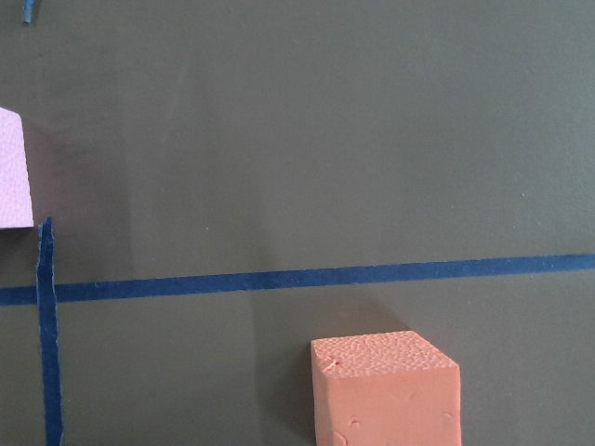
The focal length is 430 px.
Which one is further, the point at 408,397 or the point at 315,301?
the point at 315,301

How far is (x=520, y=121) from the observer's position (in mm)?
250

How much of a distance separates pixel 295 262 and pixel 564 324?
163 mm

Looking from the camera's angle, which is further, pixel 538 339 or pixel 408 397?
pixel 538 339

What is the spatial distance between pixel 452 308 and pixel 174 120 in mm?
188

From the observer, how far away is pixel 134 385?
23.4cm

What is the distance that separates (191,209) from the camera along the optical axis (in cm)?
23.6

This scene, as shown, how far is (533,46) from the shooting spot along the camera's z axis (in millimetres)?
251

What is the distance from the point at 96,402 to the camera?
9.14 inches

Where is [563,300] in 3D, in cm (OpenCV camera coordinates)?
(15.6, 4.4, 25.3)

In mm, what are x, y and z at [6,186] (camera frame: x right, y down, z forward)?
(-140, -19, 208)

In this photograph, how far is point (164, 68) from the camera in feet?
0.771

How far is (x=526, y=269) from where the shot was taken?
0.823ft

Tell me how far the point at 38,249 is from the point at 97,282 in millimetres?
35

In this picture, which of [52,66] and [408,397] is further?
[52,66]

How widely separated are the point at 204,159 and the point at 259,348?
10.9cm

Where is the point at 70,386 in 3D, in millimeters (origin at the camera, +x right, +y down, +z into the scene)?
(-122, 86, 231)

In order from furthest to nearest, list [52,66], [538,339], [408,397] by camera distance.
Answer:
[538,339]
[52,66]
[408,397]

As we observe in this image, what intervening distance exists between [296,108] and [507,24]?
133mm

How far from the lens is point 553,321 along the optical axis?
0.252m

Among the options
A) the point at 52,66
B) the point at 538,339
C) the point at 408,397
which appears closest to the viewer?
the point at 408,397

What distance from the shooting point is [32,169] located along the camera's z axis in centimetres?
22.9

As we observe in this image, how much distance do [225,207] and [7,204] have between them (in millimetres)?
104
